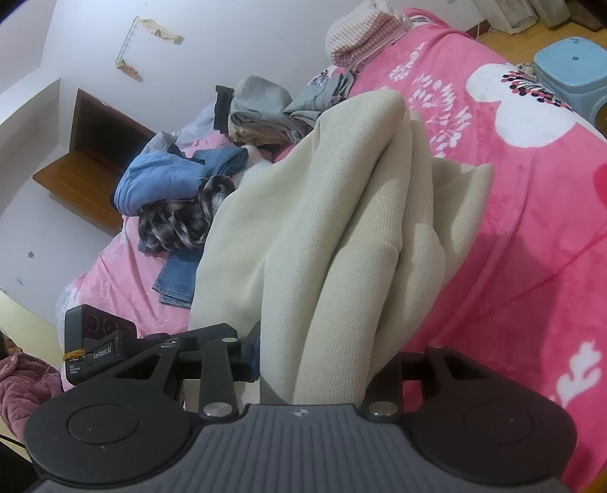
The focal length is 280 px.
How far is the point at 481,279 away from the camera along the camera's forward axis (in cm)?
17.9

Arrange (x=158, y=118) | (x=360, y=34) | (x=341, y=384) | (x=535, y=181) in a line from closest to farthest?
(x=341, y=384), (x=535, y=181), (x=360, y=34), (x=158, y=118)

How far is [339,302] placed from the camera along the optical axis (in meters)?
0.070

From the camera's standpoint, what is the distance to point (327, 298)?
0.237 ft

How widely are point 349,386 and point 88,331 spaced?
0.254 metres

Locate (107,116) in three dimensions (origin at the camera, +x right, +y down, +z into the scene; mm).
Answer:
(-1707, -1272, 1840)

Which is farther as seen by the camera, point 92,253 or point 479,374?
point 92,253

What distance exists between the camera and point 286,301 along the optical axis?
7.6 centimetres

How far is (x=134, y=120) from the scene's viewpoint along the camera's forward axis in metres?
1.892

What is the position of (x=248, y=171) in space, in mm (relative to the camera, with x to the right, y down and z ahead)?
(-133, -227, 689)

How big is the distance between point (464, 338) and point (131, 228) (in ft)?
2.895

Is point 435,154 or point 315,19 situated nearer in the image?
point 435,154

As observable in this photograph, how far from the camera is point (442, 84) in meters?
0.316

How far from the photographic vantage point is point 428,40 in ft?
1.331

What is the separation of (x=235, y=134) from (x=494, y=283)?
0.755 metres

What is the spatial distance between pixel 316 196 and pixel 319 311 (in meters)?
0.031

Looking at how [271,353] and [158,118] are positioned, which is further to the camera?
[158,118]

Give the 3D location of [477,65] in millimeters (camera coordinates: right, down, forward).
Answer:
(254, -281, 273)

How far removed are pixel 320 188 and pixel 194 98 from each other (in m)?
2.181

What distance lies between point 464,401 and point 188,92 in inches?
88.42

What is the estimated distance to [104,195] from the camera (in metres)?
2.114

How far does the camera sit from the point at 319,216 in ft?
0.247

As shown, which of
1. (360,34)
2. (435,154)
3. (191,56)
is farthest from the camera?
(191,56)
